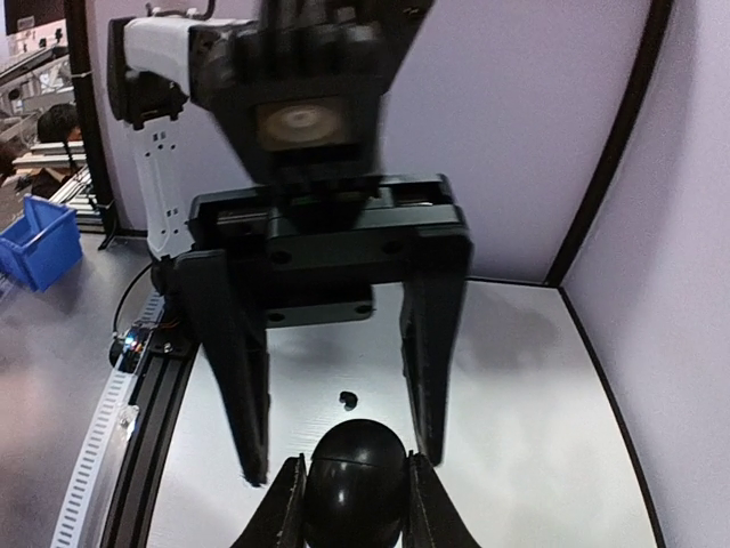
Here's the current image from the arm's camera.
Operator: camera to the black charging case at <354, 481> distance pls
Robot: 7.9 centimeters
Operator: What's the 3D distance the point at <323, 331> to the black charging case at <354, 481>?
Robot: 56.3 centimeters
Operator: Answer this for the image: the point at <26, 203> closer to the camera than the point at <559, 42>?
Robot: no
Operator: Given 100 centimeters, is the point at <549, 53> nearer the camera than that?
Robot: yes
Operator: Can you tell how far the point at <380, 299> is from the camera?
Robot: 71.6 centimeters
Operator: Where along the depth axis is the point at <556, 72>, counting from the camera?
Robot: 55.6 centimeters
